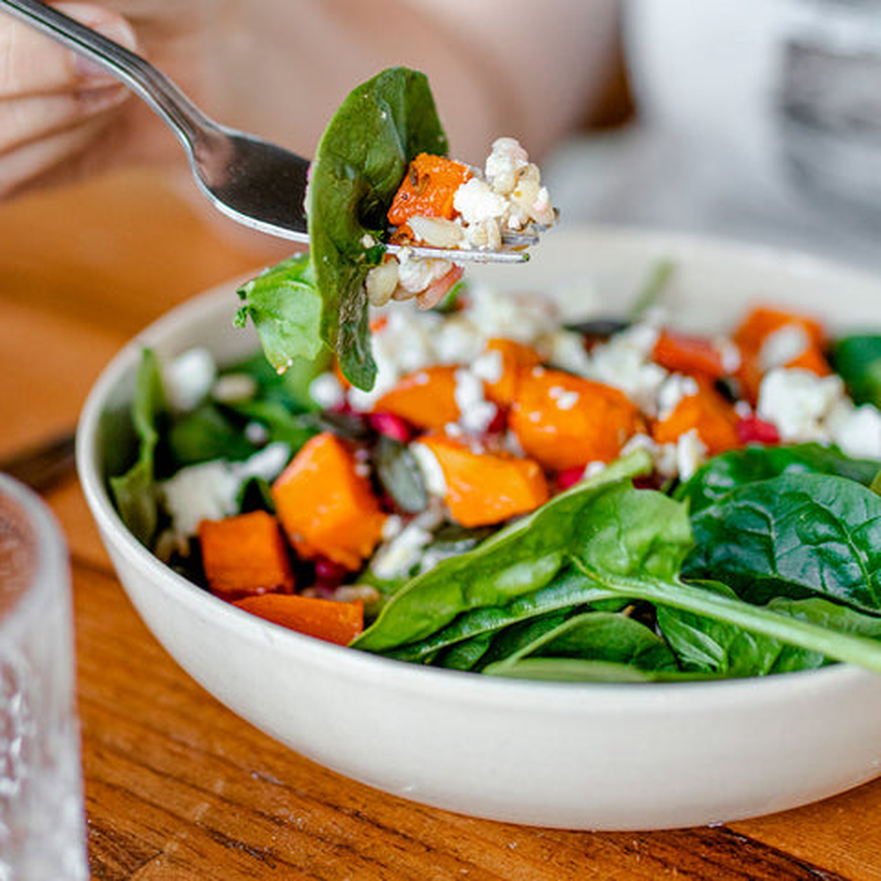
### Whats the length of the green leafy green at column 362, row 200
roughly 0.057 m

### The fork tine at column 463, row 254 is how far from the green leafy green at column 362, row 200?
roughly 0.021 m

